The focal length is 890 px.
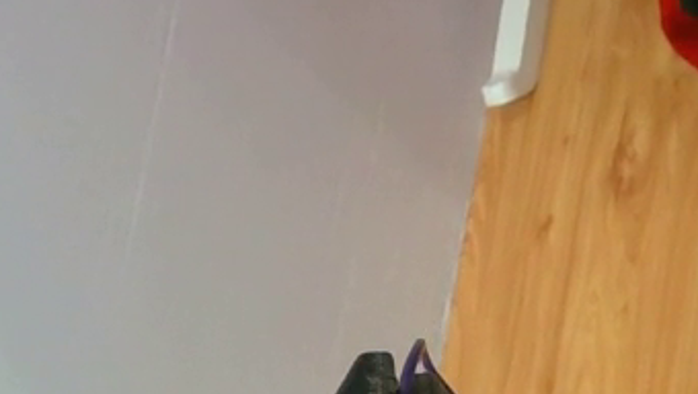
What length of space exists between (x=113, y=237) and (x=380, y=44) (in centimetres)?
22.2

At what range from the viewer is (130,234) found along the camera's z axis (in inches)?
21.13

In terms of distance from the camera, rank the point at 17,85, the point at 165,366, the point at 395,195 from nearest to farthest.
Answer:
the point at 17,85, the point at 165,366, the point at 395,195

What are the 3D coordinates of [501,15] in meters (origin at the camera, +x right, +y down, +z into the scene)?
(0.109, -0.128, 0.634)

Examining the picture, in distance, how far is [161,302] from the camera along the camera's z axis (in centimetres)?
54.3

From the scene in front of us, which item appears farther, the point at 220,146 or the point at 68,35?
the point at 220,146

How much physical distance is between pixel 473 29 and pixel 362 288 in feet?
0.676

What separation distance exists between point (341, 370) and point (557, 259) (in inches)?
6.46

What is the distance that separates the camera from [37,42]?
1.693 ft

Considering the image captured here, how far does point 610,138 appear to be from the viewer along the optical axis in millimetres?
535

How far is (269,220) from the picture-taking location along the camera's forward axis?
578 mm

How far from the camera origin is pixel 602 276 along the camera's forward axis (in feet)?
1.685

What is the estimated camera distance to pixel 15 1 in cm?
51.1

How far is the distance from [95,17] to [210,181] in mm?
115

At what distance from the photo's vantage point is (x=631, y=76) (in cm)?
53.3

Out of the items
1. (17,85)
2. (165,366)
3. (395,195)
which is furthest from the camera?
(395,195)

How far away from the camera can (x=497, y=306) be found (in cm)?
59.1

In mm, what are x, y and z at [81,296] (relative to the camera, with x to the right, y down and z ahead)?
(-154, 59, 522)

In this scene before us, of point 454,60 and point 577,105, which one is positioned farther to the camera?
point 454,60

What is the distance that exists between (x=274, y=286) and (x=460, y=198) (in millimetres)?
157

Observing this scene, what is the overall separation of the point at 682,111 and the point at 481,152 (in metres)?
0.187

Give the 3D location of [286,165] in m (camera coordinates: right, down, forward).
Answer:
(-0.039, -0.020, 0.583)

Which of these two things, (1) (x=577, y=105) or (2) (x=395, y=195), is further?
(2) (x=395, y=195)
